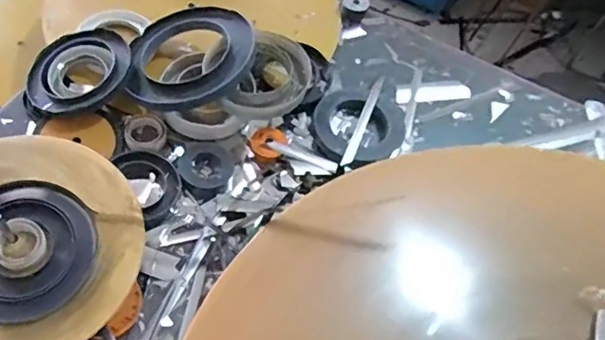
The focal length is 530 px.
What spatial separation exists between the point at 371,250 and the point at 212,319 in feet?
0.638

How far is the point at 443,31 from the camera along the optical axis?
2.118 m

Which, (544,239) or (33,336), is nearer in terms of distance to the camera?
(33,336)

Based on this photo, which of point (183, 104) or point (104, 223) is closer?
point (104, 223)

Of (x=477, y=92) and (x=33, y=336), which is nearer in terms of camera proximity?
(x=33, y=336)

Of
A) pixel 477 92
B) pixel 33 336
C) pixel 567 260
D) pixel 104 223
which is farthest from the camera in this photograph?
pixel 477 92

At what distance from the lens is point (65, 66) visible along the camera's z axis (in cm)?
72.1

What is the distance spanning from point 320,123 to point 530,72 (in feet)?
4.791

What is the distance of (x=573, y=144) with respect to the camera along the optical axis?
0.849 metres

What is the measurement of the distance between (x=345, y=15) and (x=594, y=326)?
1.836 ft

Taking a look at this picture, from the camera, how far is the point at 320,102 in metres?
0.779

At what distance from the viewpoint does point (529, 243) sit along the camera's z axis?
2.220 ft

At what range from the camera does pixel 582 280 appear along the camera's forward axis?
651 mm

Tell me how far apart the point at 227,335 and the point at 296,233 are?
14.0cm

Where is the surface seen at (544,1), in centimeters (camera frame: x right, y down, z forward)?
(80.4, -57.6, 218.1)

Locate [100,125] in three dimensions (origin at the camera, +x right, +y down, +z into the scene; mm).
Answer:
(-280, -63, 698)

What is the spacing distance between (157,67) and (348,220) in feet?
1.247

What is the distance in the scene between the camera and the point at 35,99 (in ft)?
2.309

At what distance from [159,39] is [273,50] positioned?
0.163 metres

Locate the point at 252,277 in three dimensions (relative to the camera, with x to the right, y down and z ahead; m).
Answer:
(-0.055, 0.114, 0.553)

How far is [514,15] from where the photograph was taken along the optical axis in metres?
2.217

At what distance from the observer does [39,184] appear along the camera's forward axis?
586 mm

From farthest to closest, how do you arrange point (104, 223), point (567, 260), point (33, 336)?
point (567, 260) > point (104, 223) > point (33, 336)
